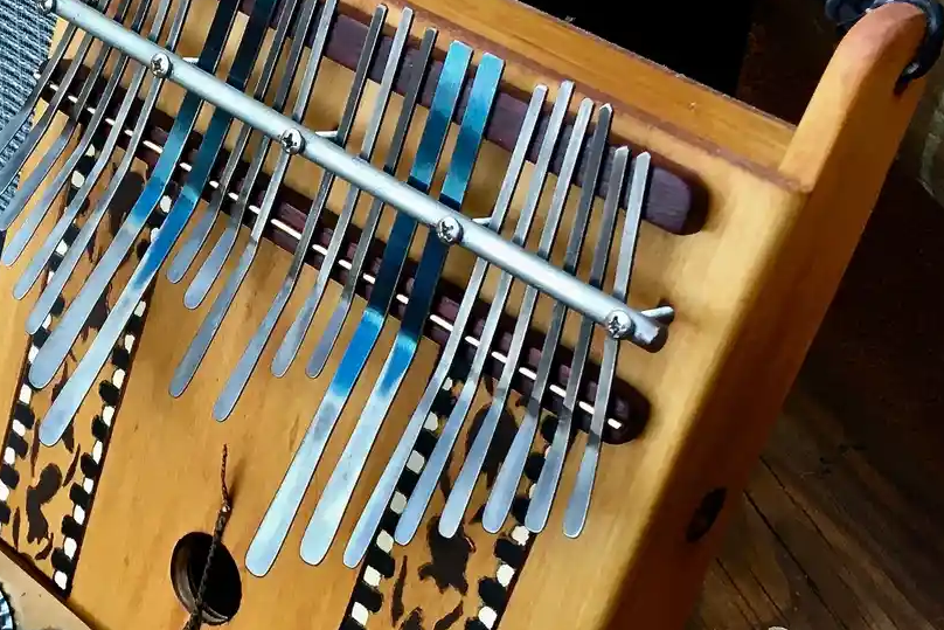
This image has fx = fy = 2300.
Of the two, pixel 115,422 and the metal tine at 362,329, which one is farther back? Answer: pixel 115,422
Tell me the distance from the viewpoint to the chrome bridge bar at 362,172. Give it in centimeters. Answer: 66.0
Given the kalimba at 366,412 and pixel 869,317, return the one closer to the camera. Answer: kalimba at 366,412
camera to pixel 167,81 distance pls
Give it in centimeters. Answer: 71.6
